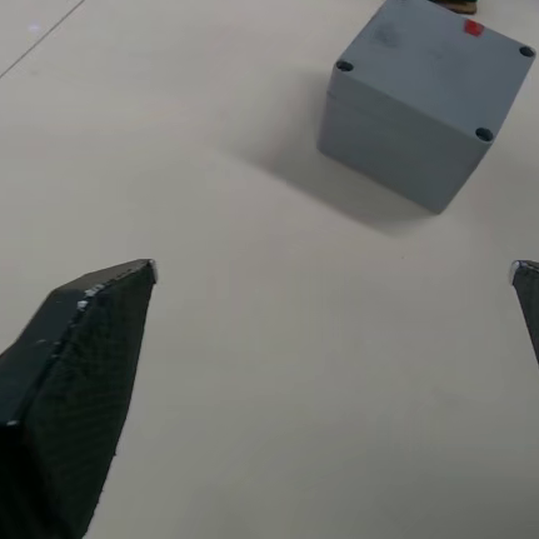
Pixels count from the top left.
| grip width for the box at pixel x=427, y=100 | 7.8 cm |
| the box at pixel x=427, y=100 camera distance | 22.1 cm |
